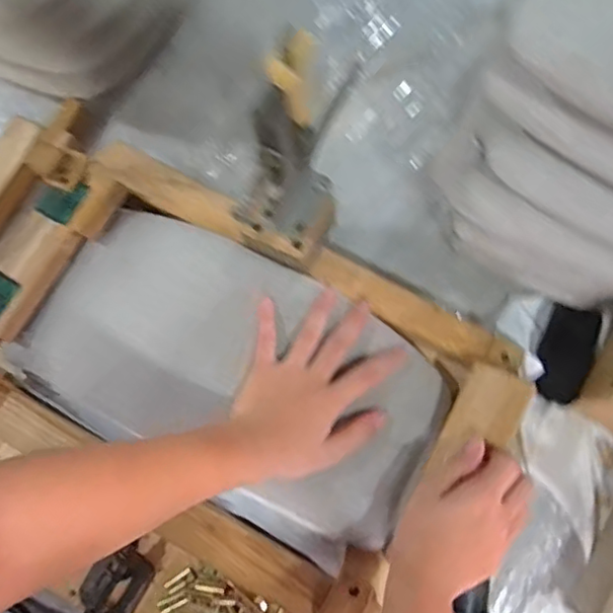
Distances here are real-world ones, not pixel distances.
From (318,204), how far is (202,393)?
211 mm

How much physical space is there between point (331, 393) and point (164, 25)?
1.529ft

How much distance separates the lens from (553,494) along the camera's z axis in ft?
2.00

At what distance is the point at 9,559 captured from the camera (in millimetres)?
330

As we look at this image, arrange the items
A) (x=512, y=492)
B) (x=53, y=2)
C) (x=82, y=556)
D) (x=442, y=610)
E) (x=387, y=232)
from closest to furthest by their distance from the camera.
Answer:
(x=82, y=556)
(x=442, y=610)
(x=512, y=492)
(x=53, y=2)
(x=387, y=232)

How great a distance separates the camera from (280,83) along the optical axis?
0.40 m

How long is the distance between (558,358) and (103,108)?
2.009ft

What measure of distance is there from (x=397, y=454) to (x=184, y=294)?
25.8 centimetres

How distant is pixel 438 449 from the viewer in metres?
0.56

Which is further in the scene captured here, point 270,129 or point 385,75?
point 385,75

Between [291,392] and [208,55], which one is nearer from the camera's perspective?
[291,392]

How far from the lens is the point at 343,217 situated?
2.346 feet

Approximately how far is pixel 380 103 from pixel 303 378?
13.96 inches

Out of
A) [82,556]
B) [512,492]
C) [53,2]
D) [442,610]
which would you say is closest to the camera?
[82,556]

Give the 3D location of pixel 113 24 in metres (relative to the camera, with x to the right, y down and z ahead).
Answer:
(-0.198, -0.290, 0.648)

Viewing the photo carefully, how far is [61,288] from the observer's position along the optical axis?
2.060 ft

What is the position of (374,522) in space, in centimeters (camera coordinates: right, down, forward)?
(6.4, 20.3, 57.7)

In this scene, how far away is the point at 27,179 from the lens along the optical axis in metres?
0.70

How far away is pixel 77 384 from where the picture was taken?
618mm

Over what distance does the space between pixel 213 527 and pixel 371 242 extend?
349mm

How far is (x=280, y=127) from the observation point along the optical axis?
16.56 inches

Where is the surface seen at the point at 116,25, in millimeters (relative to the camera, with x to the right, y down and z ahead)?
(-197, -290, 650)

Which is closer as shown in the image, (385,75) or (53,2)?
(53,2)
